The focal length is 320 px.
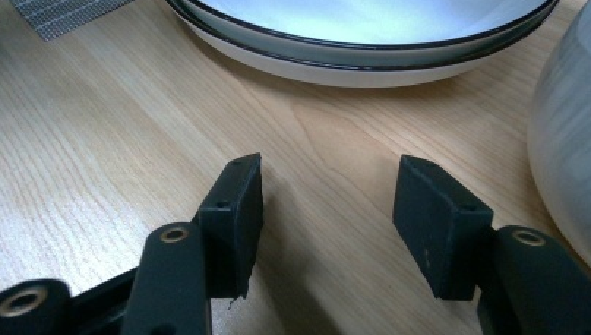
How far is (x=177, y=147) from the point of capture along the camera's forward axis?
0.124 metres

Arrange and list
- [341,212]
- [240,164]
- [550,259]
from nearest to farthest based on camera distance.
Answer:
1. [550,259]
2. [240,164]
3. [341,212]

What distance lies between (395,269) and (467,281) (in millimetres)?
31

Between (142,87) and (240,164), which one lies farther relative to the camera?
(142,87)

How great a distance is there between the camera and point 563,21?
0.528ft

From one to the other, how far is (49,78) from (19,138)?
33 millimetres

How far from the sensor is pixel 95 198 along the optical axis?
113 mm

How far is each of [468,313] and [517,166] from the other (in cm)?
6.0

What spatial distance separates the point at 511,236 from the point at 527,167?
7.0cm

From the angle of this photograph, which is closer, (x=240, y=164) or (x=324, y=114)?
(x=240, y=164)

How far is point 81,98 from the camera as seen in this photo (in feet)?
0.449

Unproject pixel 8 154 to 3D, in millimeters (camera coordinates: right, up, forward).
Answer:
(-111, 5, 123)

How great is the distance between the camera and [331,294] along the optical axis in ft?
0.316

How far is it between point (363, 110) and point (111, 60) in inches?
4.66

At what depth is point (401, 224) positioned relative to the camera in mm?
99

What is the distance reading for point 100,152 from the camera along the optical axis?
4.84 inches

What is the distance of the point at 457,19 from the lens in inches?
5.45

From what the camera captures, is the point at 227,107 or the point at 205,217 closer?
the point at 205,217

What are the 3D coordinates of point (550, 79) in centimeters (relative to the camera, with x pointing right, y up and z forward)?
(6.5, 2.2, 8.0)

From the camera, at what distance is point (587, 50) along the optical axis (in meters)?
0.067

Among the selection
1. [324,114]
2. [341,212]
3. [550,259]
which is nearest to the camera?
[550,259]

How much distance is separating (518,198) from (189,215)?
11.6 cm

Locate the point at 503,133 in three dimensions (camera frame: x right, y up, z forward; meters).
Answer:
(0.083, 0.013, 0.126)
